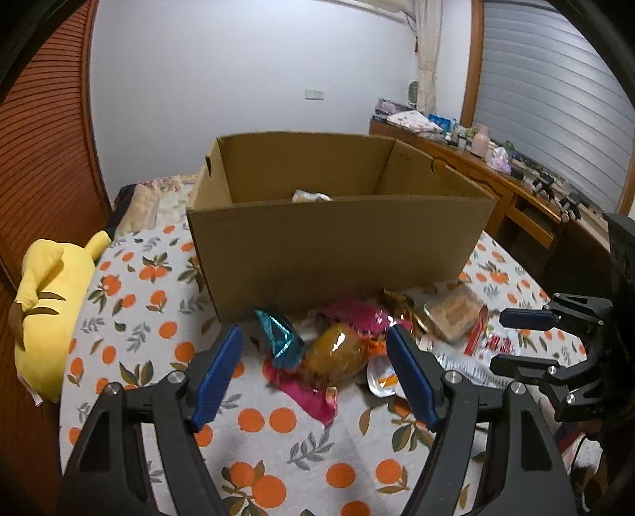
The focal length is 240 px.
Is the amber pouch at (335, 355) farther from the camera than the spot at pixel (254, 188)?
no
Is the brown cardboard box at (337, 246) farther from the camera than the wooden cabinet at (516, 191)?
no
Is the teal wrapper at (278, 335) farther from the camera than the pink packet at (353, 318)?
no
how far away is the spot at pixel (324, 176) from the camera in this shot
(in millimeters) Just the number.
388
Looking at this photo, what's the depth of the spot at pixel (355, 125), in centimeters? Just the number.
200.5
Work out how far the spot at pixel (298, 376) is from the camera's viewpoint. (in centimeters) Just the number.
17.1
